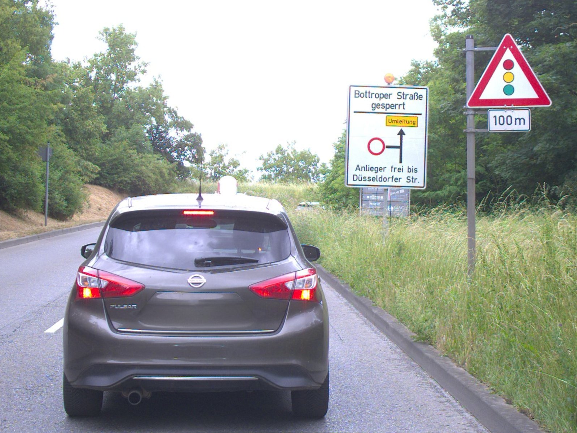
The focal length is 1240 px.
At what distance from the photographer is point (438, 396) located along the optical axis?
9586mm

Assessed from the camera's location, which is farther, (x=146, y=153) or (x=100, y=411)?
(x=146, y=153)

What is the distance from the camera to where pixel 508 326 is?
9.20 metres

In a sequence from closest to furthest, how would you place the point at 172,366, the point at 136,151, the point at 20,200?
the point at 172,366 → the point at 20,200 → the point at 136,151

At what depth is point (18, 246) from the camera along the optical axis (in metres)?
30.5

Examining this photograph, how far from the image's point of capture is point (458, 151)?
1444 inches

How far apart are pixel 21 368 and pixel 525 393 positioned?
465cm

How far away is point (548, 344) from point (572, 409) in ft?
3.46

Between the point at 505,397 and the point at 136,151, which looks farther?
the point at 136,151

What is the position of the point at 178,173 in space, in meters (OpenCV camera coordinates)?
(-6.88, -2.71, 77.26)

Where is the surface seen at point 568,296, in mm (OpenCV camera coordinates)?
(1862, 529, 8245)

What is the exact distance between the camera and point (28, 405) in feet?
29.1

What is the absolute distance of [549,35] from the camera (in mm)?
35462

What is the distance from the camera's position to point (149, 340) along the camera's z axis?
7747mm

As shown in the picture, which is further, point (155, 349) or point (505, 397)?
point (505, 397)

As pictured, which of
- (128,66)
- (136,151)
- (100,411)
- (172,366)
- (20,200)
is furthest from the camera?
(128,66)

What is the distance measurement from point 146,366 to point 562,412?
2.52 m

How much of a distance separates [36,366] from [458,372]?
3717 mm

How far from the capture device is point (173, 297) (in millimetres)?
7705

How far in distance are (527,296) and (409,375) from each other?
6.13ft

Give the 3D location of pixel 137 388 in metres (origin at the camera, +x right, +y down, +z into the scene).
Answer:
(-0.93, 1.06, 7.63)

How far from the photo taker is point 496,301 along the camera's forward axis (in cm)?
1039

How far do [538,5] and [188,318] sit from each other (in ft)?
86.4
